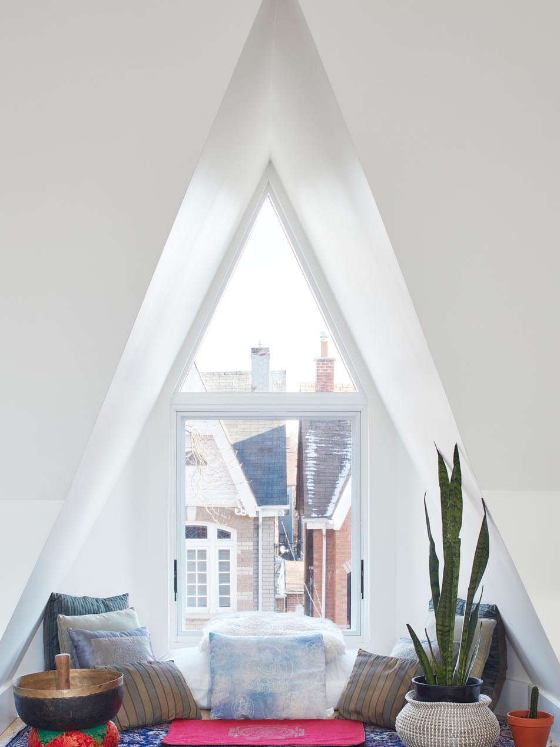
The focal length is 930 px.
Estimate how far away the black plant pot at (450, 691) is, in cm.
363.7
